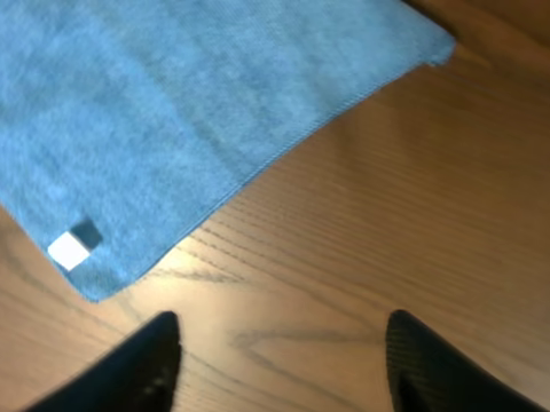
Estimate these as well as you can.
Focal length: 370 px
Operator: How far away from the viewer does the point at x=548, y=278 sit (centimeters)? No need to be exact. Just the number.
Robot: 23
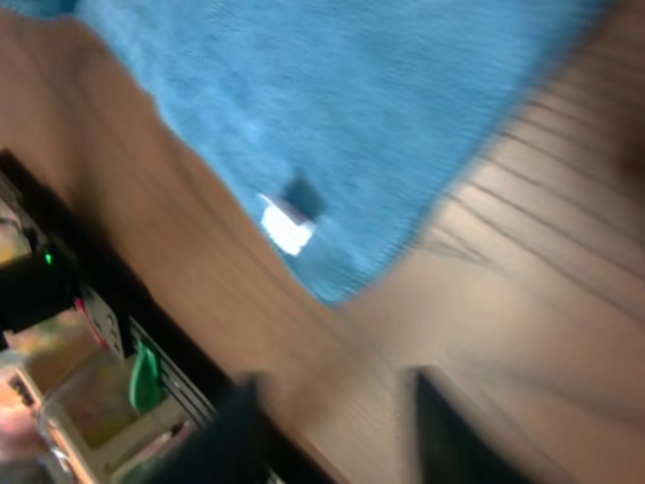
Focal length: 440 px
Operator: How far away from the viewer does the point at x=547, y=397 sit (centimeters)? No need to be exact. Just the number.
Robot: 14
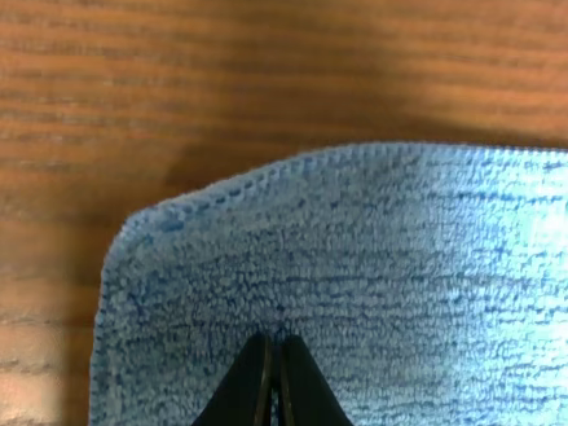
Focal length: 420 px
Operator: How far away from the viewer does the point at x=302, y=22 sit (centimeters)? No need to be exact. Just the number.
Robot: 10
